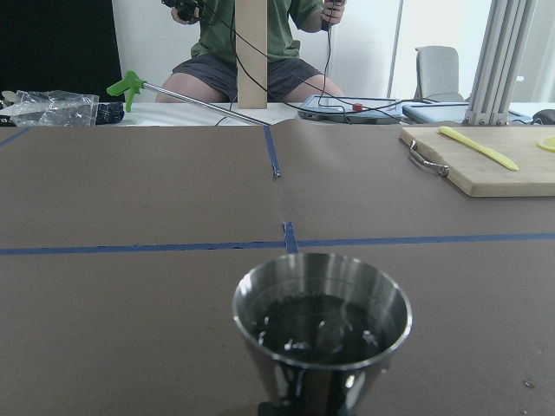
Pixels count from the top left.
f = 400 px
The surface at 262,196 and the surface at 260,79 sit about 896 mm from each other.
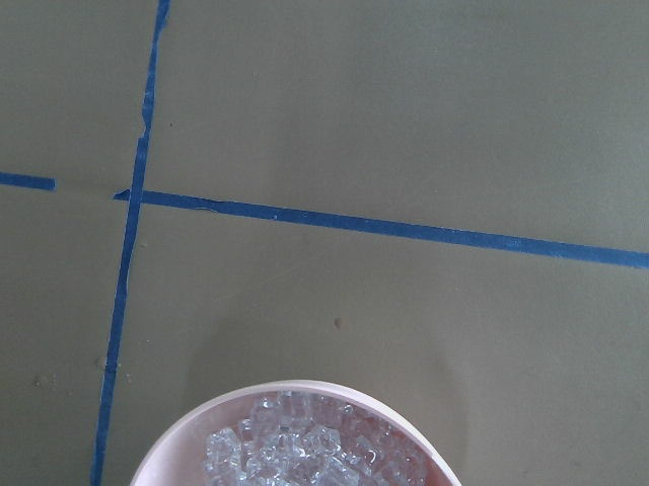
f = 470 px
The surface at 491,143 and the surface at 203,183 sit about 212 mm from each other.
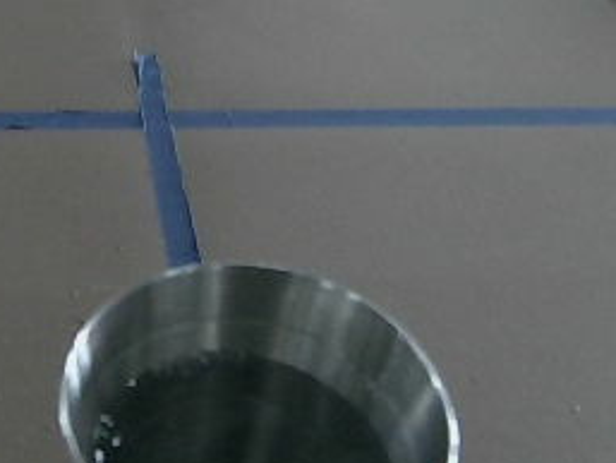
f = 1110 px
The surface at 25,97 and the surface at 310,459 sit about 248 mm from each other.
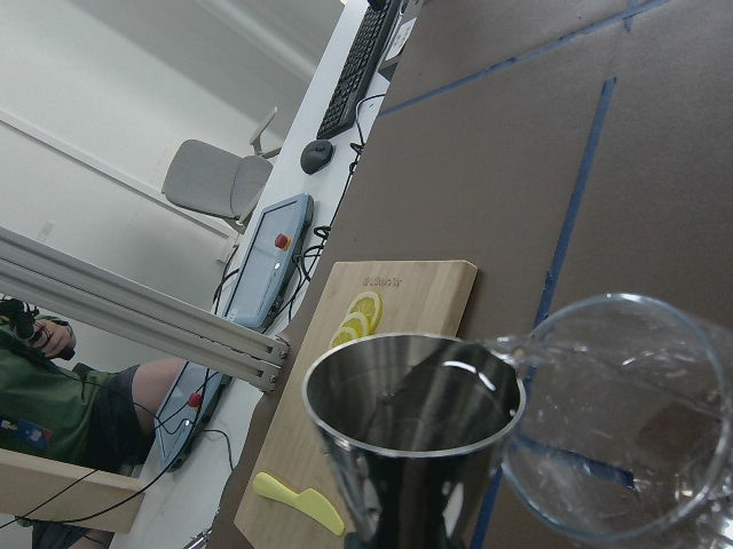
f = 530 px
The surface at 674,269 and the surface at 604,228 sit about 67 mm from each other.
